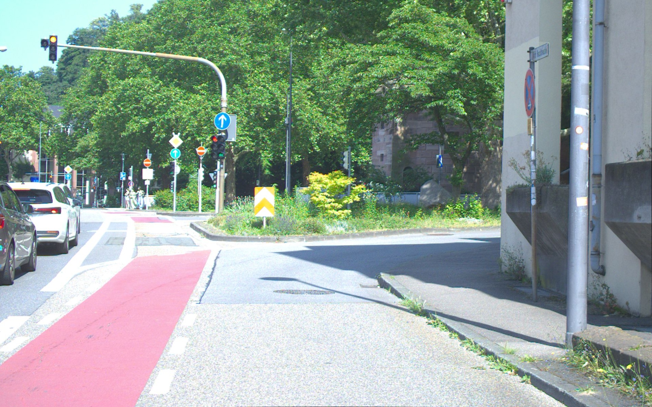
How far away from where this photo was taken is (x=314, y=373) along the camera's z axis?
30.8 feet

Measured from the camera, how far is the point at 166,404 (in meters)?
7.89

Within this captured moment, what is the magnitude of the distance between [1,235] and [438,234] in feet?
59.2

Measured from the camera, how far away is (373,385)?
8.74 metres

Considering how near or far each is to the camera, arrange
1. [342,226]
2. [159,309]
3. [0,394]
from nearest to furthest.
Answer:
[0,394], [159,309], [342,226]

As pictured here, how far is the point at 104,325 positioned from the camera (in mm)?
12282

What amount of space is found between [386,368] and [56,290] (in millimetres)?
7652

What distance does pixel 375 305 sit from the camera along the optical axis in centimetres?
1461

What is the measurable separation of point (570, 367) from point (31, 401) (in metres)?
4.16

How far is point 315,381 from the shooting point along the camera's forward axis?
8819 millimetres

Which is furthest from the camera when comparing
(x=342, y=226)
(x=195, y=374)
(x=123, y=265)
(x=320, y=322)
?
(x=342, y=226)

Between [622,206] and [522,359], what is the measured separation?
288 cm

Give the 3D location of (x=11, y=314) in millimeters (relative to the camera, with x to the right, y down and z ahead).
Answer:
(-3507, 1285, 13057)

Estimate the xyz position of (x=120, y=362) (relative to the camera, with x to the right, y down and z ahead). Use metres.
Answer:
(-1.71, 1.37, 9.82)

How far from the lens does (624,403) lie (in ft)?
25.6

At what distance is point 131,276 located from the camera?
61.2ft

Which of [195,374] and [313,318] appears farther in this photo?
[313,318]

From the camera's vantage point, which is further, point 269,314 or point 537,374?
point 269,314

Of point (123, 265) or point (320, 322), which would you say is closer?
point (320, 322)

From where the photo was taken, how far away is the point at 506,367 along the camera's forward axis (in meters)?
9.85

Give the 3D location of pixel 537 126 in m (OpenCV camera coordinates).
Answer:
(3.04, -1.03, 16.57)

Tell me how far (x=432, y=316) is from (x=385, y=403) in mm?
5362

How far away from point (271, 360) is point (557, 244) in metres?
6.21
